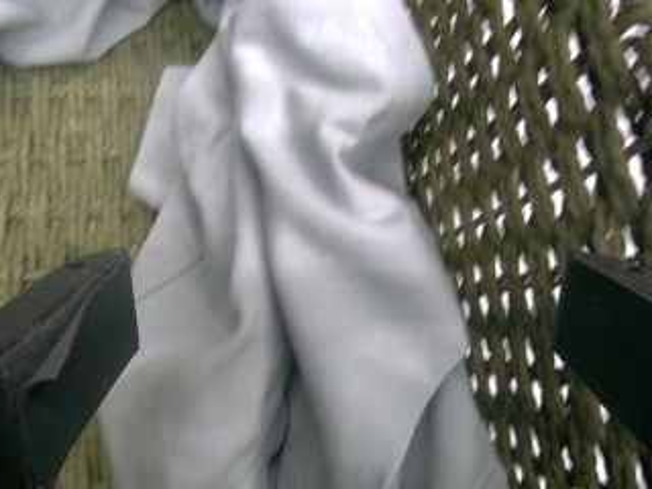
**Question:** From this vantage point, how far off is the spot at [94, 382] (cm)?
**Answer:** I'd estimate 7.1 centimetres.

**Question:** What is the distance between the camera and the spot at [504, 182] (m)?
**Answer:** Its depth is about 0.139 metres.

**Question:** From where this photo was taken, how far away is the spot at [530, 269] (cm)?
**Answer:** 13.0 centimetres, roughly.

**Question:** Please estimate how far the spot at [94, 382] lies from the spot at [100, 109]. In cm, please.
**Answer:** They're about 13.5 centimetres apart.

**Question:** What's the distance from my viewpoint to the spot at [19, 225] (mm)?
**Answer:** It's roughly 152 millimetres from the lens.

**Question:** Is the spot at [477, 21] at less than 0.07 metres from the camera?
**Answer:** No.

